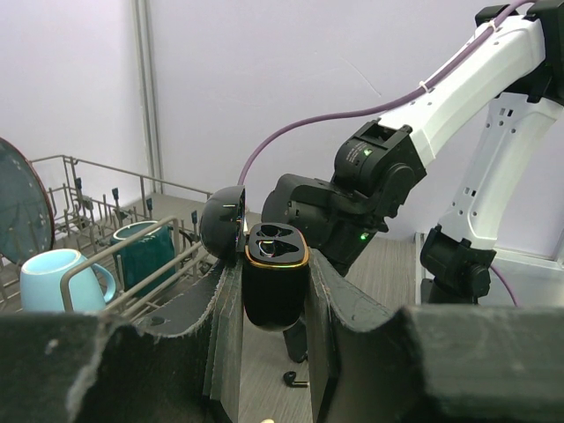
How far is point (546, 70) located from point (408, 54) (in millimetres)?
354

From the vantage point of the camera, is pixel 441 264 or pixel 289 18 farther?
pixel 289 18

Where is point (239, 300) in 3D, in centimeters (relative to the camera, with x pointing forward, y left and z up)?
(11.3, 1.4, -2.8)

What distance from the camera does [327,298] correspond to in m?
0.09

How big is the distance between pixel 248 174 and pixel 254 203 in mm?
76

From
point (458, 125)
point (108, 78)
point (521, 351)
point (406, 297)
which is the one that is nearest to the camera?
point (521, 351)

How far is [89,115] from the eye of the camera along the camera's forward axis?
773mm

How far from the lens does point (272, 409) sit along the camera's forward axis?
0.39m

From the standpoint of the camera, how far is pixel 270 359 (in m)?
0.45

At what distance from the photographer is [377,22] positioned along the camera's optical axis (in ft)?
2.25

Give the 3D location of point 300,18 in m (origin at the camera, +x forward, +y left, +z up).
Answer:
(0.733, -0.039, 0.415)

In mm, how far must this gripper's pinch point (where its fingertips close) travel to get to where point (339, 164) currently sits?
239

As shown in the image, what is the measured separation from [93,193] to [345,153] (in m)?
0.69

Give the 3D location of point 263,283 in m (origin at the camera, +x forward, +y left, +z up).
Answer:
(0.121, 0.007, -0.024)

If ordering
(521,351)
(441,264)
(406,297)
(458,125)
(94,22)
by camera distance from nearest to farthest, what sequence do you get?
1. (521,351)
2. (458,125)
3. (441,264)
4. (406,297)
5. (94,22)

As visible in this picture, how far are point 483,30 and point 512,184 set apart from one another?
0.620ft

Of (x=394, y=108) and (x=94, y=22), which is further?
(x=94, y=22)

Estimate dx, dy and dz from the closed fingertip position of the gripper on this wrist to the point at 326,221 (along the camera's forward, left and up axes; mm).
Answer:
(191, -46, 10)

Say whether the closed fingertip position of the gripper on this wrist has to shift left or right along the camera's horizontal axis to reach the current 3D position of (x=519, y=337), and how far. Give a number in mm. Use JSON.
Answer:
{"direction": "right", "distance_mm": 26}

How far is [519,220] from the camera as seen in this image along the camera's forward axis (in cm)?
72.4

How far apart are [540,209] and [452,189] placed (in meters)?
0.17

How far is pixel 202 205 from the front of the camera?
36.07 inches

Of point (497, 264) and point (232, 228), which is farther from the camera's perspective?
point (497, 264)

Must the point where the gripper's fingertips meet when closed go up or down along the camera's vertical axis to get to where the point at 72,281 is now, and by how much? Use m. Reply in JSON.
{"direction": "down", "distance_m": 0.056}

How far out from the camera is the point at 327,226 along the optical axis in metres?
0.34

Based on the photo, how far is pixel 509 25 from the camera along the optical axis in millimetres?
350

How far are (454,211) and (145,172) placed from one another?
82.0 cm
